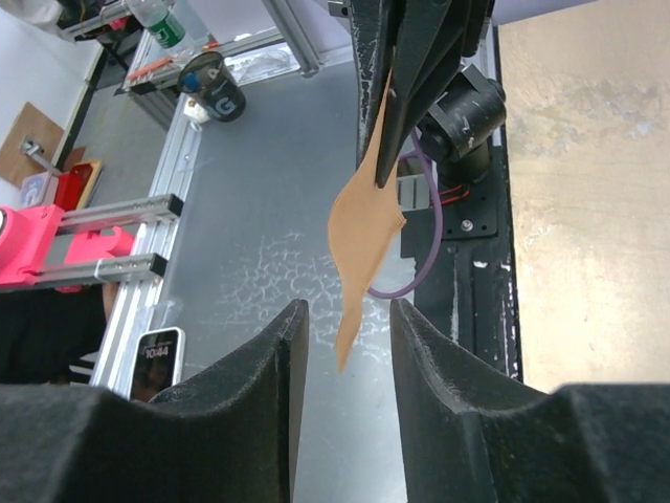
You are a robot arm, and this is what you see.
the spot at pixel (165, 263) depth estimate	28.3 in
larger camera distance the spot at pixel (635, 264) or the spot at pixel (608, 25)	the spot at pixel (608, 25)
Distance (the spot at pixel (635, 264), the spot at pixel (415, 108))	14.4 in
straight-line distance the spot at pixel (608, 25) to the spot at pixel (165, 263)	28.1 in
